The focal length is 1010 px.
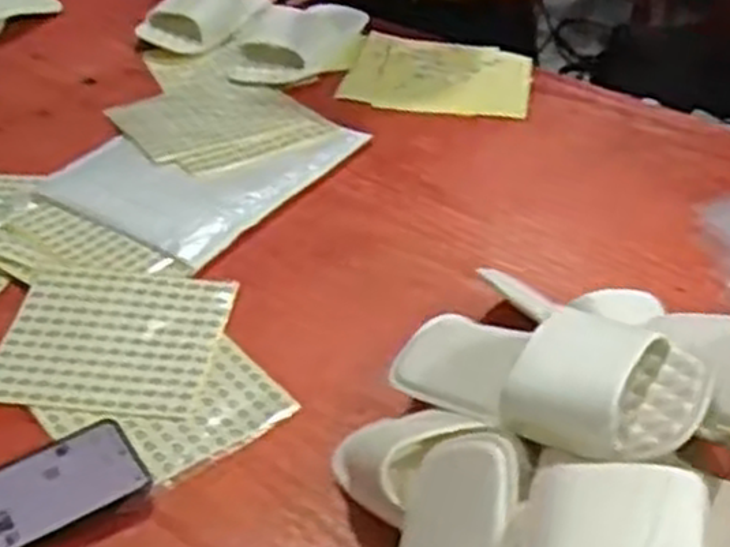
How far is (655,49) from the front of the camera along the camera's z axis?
4.531 ft

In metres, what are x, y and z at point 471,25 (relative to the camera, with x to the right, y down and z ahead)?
(0.146, -0.338, 1.396)

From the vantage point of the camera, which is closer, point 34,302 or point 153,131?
point 34,302

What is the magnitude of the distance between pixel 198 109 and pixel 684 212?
1.685 feet

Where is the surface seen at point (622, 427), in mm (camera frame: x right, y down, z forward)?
(155, 92, 597)

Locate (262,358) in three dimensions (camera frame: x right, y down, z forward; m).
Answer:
(-0.080, 0.067, 0.794)

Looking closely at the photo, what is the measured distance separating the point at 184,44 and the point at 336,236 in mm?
394

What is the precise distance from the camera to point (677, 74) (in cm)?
136.7

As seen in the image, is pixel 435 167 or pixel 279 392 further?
pixel 435 167

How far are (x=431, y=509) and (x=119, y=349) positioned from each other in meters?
0.327

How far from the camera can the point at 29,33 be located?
3.997 ft

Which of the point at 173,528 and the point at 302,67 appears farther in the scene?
the point at 302,67

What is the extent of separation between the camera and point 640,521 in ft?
1.661

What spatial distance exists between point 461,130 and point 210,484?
0.520m

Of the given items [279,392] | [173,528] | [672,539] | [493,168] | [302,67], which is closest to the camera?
[672,539]

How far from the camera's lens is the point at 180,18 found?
1.218m

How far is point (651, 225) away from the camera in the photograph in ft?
3.074

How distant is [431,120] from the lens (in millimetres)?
1089

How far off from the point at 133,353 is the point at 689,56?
0.907m

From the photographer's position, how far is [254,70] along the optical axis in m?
1.151

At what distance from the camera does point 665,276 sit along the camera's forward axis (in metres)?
0.871

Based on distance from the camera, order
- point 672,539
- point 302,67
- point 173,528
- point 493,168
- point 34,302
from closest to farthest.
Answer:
point 672,539
point 173,528
point 34,302
point 493,168
point 302,67

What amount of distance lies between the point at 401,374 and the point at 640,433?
0.608ft
